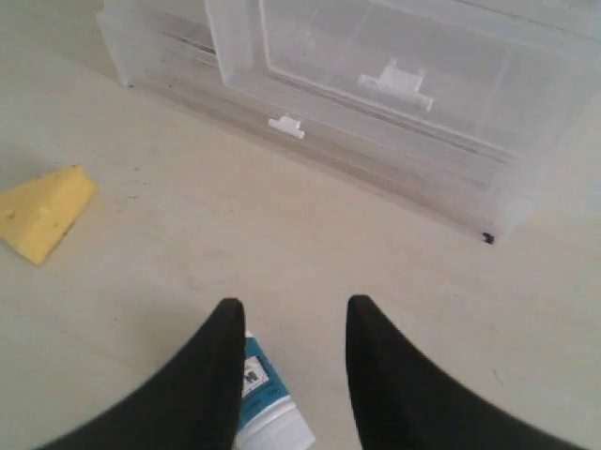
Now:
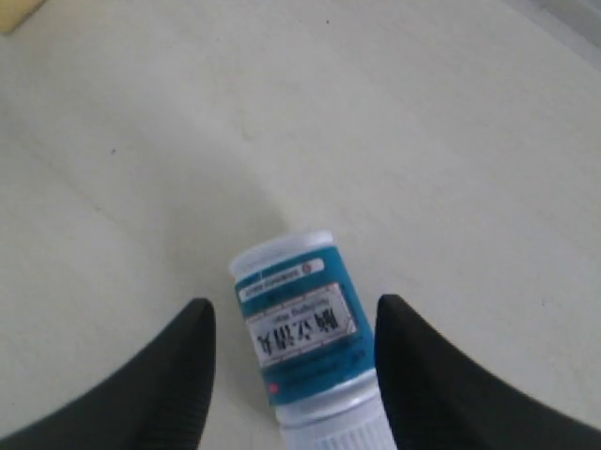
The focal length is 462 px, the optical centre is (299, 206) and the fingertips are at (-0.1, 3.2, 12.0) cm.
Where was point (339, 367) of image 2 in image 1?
[262, 400]
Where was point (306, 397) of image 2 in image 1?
[247, 421]
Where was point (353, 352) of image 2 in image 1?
[269, 391]
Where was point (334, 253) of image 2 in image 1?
[251, 340]
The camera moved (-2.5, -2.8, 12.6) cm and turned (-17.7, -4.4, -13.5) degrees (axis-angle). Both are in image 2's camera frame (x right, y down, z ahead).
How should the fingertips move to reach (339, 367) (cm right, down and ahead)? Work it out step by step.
In image 1: (262, 400)
Lens distortion: small
Corrected for the turn = (262, 400) rotated by (17.7, 4.4, 13.5) degrees = (274, 239)
Disparity in y = 239 - 367 = -128 px
Pixels from centre = 239 - 206 = 33 px
Depth = (focal length * move down - pixels from centre * move ahead) / disparity = (462 * (-2.8) - 33 * 12.6) / (-128) = (-1293.6 - 415.8) / (-128) = -1709.4 / (-128) = 13.4 cm
Right of the camera = (x - centre x) * depth / focal length = (339 - 299) * 13.4 / 462 = 1.2 cm
Down from the camera = (y - centre y) * depth / focal length = (367 - 206) * 13.4 / 462 = 4.7 cm
From the fingertips = (right, down, depth) - fingertips = (1.2, 4.7, 13.4) - (-0.1, 3.2, 12.0) = (1.3, 1.5, 1.4) cm
Would closing now pinch that exact spot? no
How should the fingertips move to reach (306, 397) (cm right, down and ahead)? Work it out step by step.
In image 1: (247, 421)
Lens distortion: small
Corrected for the turn = (247, 421) rotated by (17.7, 4.4, 13.5) degrees = (257, 253)
Disparity in y = 253 - 397 = -144 px
Pixels from centre = 253 - 206 = 47 px
Depth = (focal length * move down - pixels from centre * move ahead) / disparity = (462 * (-2.8) - 47 * 12.6) / (-144) = (-1293.6 - 592.2) / (-144) = -1885.8 / (-144) = 13.1 cm
Right of the camera = (x - centre x) * depth / focal length = (306 - 299) * 13.1 / 462 = 0.2 cm
Down from the camera = (y - centre y) * depth / focal length = (397 - 206) * 13.1 / 462 = 5.4 cm
From the fingertips = (right, down, depth) - fingertips = (0.2, 5.4, 13.1) - (-0.1, 3.2, 12.0) = (0.3, 2.2, 1.1) cm
Would closing now pinch that exact spot? no
